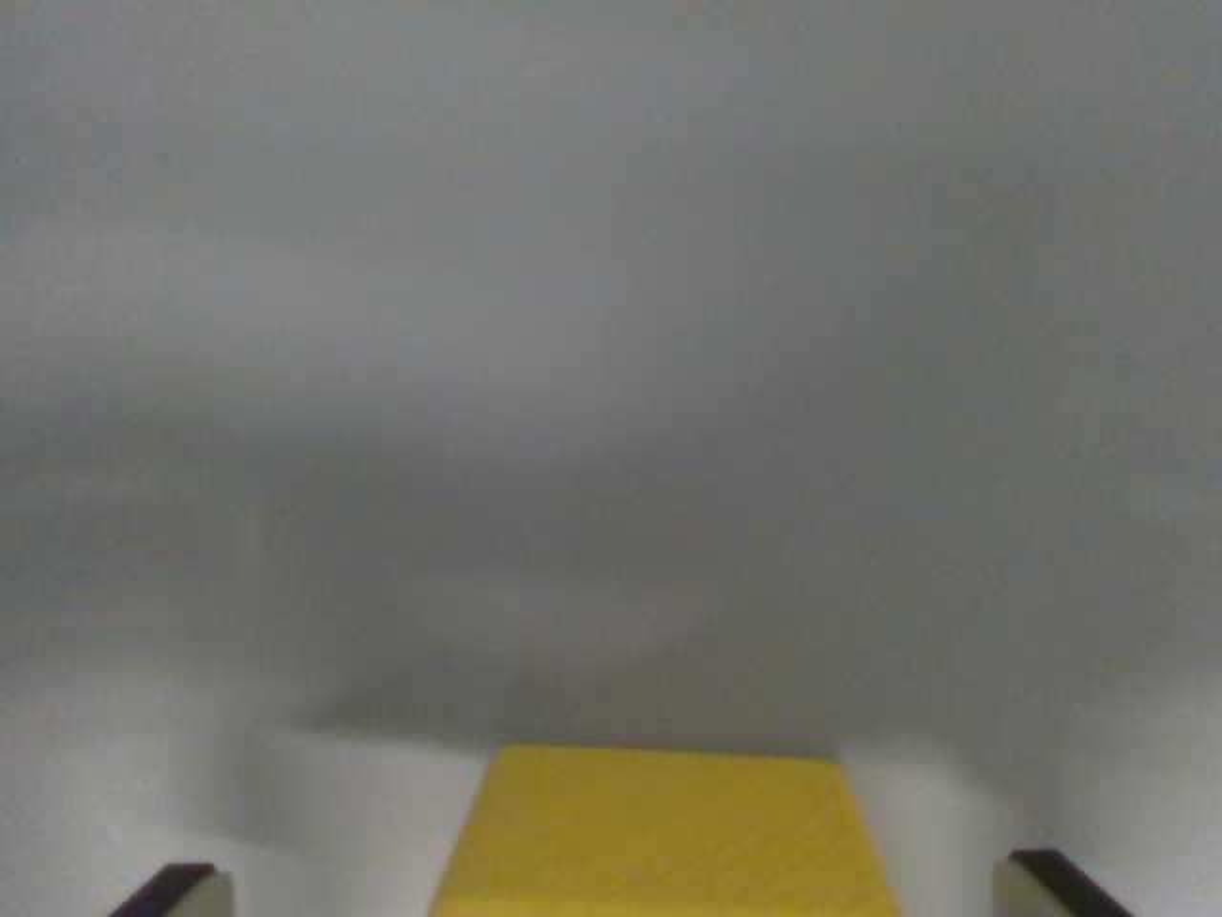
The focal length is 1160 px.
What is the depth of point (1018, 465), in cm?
14.2
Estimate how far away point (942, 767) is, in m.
0.146
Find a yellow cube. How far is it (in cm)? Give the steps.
Position in the image: (579, 831)
Endpoints: (464, 831), (865, 831)
Size in pixels = 865 - 464 = 401 px
Actual size ≈ 4.3 cm
Distance = focal length * actual size / size in pixels = 1160 * 4.3 / 401 = 12.4 cm
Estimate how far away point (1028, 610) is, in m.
0.144
